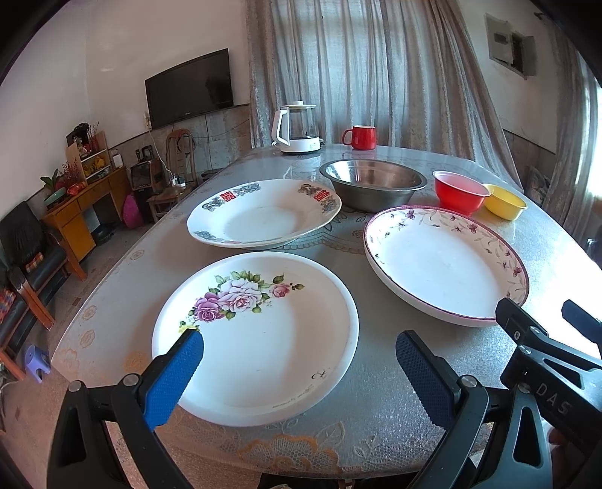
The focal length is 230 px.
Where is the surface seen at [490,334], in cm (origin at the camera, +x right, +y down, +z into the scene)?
(17.2, 6.5, 14.7)

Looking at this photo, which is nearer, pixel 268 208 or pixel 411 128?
pixel 268 208

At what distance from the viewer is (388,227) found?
27.4 cm

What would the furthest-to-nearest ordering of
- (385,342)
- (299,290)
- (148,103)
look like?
1. (148,103)
2. (299,290)
3. (385,342)

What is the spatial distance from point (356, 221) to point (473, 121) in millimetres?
1897

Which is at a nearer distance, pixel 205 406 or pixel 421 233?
pixel 205 406

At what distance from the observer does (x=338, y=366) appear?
12.4cm

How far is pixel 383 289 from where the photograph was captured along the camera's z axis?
0.209 meters

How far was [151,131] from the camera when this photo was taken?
1.812 meters

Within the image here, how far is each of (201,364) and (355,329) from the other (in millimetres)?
115

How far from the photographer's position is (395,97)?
1.395 meters

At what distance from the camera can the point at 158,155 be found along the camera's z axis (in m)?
1.964

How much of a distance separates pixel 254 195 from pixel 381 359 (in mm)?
298

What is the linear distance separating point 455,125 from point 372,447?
2058 mm

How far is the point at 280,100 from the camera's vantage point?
1579 millimetres

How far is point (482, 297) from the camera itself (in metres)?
0.179

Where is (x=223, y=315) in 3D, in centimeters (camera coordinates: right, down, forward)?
(-6.4, 4.5, 18.6)
